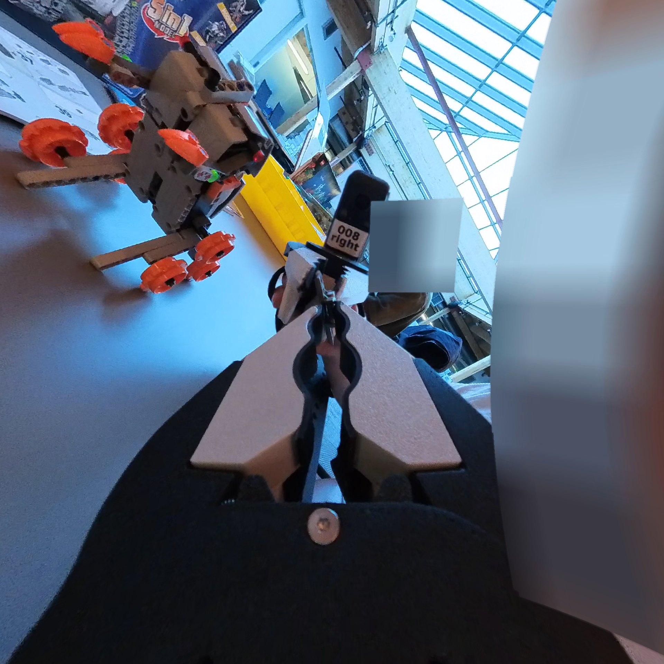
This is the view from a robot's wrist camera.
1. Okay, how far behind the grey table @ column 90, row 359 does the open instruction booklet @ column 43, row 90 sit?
Around 3.4 in deeper.
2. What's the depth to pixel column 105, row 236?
The depth is 8.8 in.
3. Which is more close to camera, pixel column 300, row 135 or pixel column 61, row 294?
Pixel column 61, row 294 is closest.
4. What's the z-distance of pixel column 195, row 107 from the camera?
Roughly 6.6 in.
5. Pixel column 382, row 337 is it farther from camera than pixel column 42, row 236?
No.
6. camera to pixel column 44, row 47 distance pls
11.5 in, roughly.
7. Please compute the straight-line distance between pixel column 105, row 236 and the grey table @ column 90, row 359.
About 4.7 in, straight-line.
